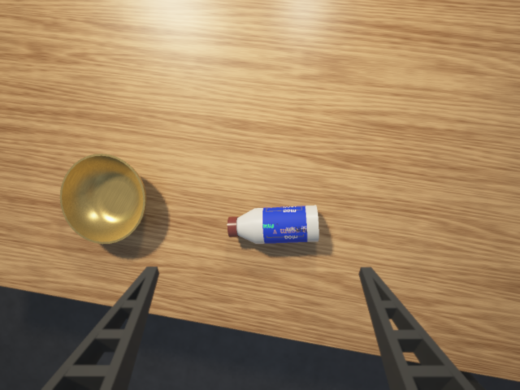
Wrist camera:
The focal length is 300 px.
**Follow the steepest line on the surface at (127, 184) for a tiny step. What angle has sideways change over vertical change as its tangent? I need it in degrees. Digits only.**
87

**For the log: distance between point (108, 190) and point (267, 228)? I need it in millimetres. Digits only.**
263

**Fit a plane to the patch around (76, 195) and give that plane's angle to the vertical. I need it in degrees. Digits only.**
32

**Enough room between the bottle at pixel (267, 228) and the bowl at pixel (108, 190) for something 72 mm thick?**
Yes.

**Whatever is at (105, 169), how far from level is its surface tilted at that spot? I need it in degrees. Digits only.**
45

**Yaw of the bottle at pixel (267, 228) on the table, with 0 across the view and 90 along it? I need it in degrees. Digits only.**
3

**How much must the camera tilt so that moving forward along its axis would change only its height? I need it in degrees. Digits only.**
7

